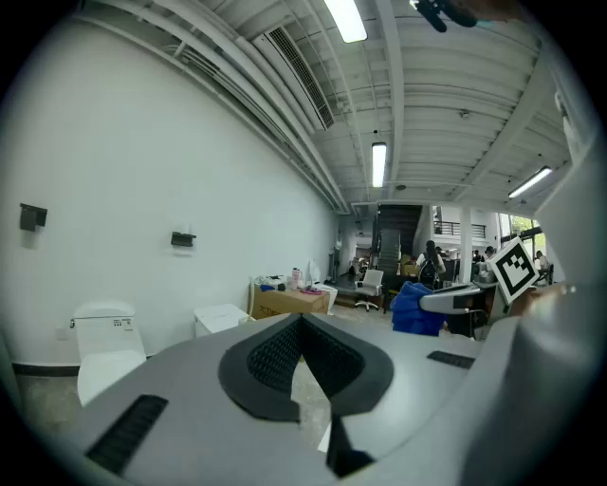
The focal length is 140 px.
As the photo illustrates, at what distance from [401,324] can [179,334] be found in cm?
145.0

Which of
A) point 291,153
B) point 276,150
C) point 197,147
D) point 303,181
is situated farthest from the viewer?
point 303,181

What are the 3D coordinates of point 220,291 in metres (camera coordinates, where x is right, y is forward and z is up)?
(-0.748, 1.219, -0.433)

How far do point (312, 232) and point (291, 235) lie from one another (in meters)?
0.721

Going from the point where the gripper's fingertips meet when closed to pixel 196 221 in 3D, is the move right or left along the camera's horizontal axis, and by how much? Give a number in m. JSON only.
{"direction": "left", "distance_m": 0.828}

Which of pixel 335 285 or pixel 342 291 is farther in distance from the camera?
pixel 335 285

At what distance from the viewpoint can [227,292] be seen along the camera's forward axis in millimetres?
1287

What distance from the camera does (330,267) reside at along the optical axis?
3.816 meters

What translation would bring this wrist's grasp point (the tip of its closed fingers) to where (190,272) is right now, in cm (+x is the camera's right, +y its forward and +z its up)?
(-87.9, 85.7, -16.0)

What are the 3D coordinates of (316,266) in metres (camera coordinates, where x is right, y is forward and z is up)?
(0.335, 2.884, -0.413)

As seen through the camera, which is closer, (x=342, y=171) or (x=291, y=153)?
(x=291, y=153)

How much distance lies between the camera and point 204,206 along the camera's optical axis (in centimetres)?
103.1

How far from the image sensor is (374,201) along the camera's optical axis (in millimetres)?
3158

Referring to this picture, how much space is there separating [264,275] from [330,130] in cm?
217.2

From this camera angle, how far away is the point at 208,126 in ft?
2.981

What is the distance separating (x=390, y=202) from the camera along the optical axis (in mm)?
2976

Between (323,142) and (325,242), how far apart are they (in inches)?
87.13

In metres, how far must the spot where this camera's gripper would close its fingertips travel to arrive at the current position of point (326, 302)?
1.534

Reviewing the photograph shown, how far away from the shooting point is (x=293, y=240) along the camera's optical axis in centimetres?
225.1

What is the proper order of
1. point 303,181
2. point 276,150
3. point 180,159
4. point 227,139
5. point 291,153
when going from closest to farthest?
point 180,159, point 227,139, point 276,150, point 291,153, point 303,181

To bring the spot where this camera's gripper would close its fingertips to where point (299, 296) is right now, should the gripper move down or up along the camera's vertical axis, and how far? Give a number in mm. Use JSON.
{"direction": "down", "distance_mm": 434}

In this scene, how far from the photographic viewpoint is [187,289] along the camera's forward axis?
941 mm

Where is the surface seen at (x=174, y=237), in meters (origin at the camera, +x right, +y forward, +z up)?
(-0.890, 0.831, 0.060)

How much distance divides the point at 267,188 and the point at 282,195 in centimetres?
29.0

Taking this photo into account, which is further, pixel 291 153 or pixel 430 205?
pixel 430 205

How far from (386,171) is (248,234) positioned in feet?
8.240

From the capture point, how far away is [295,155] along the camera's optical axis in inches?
79.61
